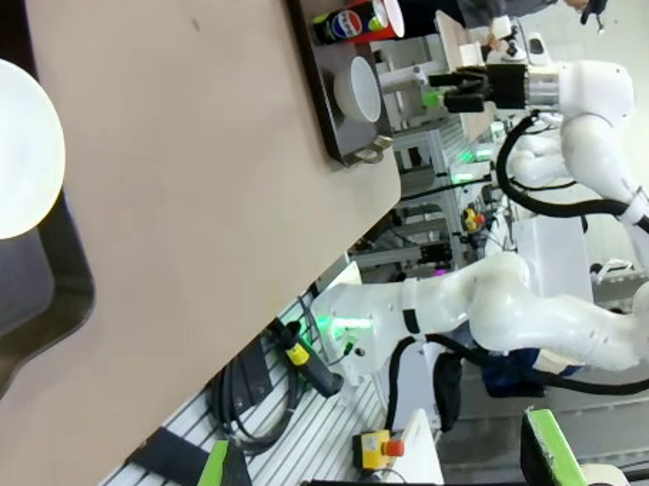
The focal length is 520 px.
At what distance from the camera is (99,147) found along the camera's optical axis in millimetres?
406

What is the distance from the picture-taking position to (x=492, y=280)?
854 millimetres

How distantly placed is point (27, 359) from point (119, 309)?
11.7 centimetres

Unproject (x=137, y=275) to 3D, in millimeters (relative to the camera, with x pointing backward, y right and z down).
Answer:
(-430, -163, 28)

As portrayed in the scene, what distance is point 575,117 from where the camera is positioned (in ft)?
2.417

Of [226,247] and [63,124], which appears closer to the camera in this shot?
[63,124]

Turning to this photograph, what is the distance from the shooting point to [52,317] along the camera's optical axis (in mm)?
337

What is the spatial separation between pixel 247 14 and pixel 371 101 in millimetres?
363

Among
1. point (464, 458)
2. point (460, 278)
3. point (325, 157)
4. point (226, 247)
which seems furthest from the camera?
point (464, 458)

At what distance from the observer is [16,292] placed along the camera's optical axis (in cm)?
31.9

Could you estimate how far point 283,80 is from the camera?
70.7 cm

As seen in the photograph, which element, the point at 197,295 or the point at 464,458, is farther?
the point at 464,458

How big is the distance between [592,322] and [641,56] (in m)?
4.093

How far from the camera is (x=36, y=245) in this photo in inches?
13.38

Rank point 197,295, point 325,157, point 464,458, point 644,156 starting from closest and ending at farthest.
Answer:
point 197,295 < point 325,157 < point 464,458 < point 644,156

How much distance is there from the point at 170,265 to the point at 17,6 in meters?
0.267

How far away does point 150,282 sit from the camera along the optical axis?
44.3 cm

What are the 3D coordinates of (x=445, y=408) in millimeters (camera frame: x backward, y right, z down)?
(-2118, 517, 718)

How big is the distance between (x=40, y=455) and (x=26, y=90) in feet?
0.823

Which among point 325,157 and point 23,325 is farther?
point 325,157

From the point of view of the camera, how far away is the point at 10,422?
29.7 cm

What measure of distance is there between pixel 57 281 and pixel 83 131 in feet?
0.416

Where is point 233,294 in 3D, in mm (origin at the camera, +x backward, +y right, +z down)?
(-548, -98, 55)
